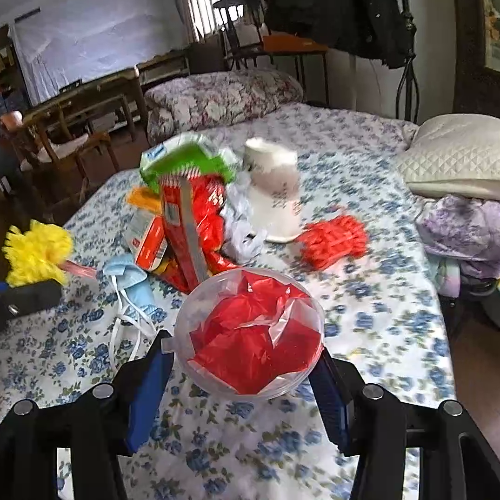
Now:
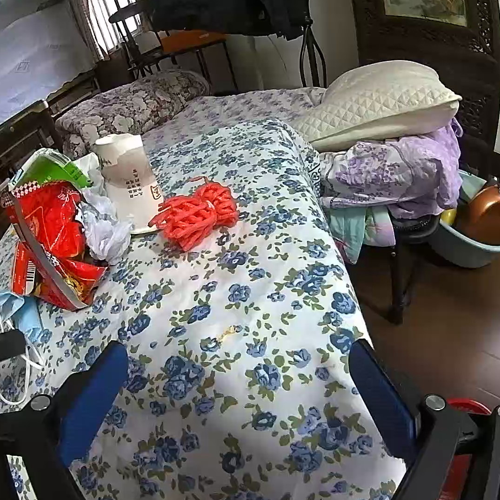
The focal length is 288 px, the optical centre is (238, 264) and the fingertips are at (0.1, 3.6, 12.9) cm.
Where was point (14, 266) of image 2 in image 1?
[143, 238]
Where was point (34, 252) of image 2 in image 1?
[185, 236]
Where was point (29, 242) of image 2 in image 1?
[184, 225]
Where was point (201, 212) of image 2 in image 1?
[344, 243]
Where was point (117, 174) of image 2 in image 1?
[266, 182]
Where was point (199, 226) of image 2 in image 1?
[340, 254]
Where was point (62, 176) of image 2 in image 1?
[212, 167]
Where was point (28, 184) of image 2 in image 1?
[190, 169]
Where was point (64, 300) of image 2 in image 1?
[194, 286]
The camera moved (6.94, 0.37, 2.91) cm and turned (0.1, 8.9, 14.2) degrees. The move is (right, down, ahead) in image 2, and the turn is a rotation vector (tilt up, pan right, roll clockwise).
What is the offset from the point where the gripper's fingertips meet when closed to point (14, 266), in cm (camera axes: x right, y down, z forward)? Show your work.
In image 1: (143, 238)
Lens distortion: too large to triangulate
Depth ≈ 18.3 cm
Right of the camera ≈ -18.4 cm
Down from the camera ≈ 0.1 cm
Offset = (right, down, depth) − fingertips = (-18.4, 0.1, 18.3) − (0.1, 3.6, 12.9) = (-18.5, -3.5, 5.4) cm
Between the fingers? no
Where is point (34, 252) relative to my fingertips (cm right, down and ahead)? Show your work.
In image 1: (185, 236)
Lens distortion: too large to triangulate
Depth ≈ 15.9 cm
Right of the camera ≈ -13.9 cm
Down from the camera ≈ -0.8 cm
Offset = (right, down, depth) − fingertips = (-13.9, -0.8, 15.9) − (0.1, 3.6, 12.9) = (-14.0, -4.4, 3.0) cm
Between the fingers? no
